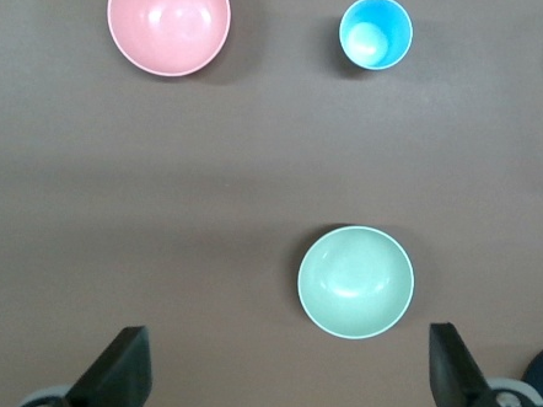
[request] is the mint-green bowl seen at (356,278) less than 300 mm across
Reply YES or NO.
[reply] YES.
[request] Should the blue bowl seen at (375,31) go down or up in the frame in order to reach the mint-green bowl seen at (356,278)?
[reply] down
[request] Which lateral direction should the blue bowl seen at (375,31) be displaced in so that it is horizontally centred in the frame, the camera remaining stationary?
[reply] left
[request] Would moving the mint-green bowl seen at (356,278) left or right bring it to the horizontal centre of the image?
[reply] left
